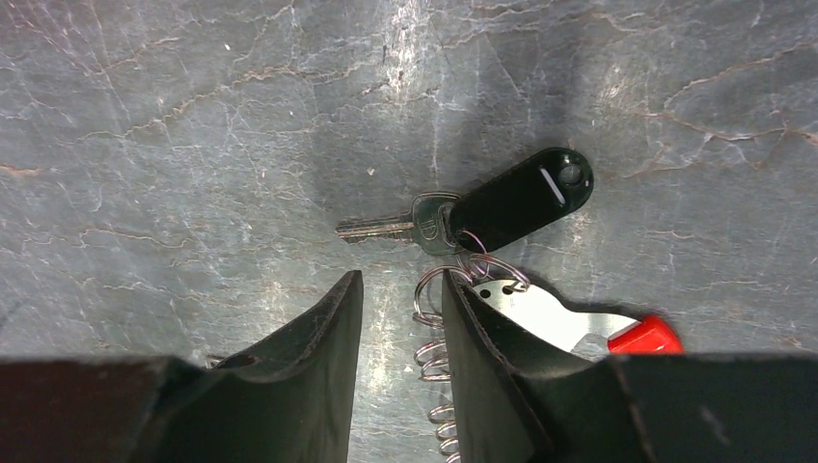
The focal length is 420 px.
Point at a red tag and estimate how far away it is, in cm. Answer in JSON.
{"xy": [648, 338], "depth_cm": 14.2}
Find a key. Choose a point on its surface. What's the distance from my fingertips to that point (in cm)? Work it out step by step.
Where the fingertips would meet: pixel (401, 281), depth ≈ 14.9 cm
Key: pixel (540, 190), depth ≈ 12.9 cm
Forward = object depth − fingertip depth = 12.9 − 14.9 = -2.0 cm
Right of the fingertips ≈ 4.4 cm
Down from the fingertips ≈ -3.1 cm
Total distance = √(forward² + right² + down²) = √((-2.0)² + 4.4² + (-3.1)²) = 5.7 cm
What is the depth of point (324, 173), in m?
0.151
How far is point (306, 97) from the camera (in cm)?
13.9
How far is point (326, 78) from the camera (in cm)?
13.4
